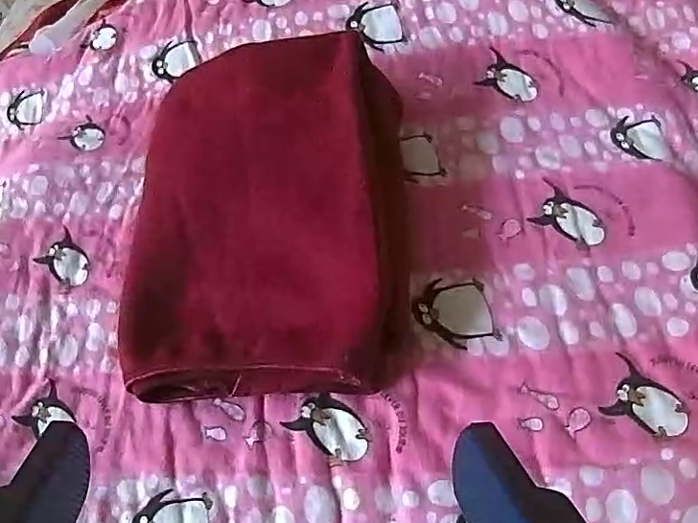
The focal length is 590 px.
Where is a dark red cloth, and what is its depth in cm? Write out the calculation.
Pixel: (266, 279)
Edges: (134, 222), (404, 210)
Apparent span = sqrt((404 - 134)^2 + (222 - 210)^2) = 270 px
Real span ≈ 18.3 cm
Distance = focal length * real span / apparent span = 590 * 18.3 / 270 = 40.0 cm
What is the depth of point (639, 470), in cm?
25.2
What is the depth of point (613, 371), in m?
0.30
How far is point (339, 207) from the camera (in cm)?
36.3
